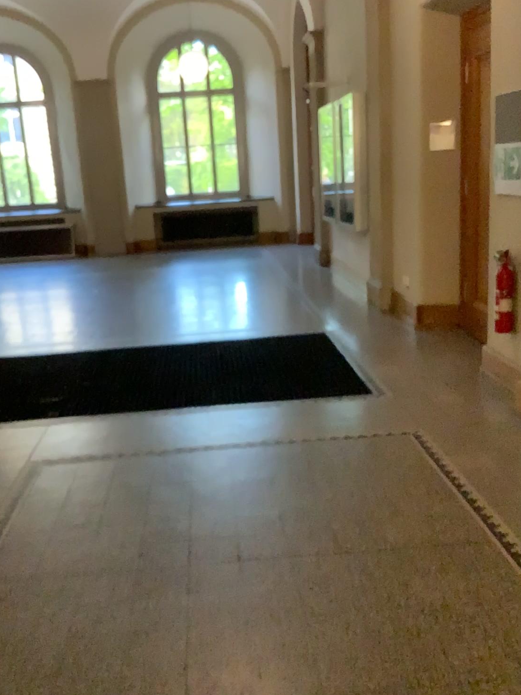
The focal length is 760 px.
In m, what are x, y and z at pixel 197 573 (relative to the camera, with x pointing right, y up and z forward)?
(-0.24, -0.86, 2.89)

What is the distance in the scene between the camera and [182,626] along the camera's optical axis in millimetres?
2564

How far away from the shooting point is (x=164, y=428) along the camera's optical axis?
4.53m

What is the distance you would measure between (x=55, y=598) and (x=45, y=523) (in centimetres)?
65

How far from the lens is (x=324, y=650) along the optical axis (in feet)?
7.88

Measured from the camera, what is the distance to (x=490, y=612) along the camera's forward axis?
8.44 ft

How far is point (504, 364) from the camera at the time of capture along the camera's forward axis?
460 centimetres

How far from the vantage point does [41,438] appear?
4.44m

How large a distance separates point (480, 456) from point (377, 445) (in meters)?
0.52

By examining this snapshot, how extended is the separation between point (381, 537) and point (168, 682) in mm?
1139

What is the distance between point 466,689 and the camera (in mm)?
2201

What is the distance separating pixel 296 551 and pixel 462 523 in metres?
0.72

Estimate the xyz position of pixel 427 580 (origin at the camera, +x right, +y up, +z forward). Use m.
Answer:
(0.60, -0.84, 2.78)

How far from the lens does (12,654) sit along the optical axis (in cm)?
245

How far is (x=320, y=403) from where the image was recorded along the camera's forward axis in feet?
15.7

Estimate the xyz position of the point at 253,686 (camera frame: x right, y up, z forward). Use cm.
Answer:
(-2, -100, 225)
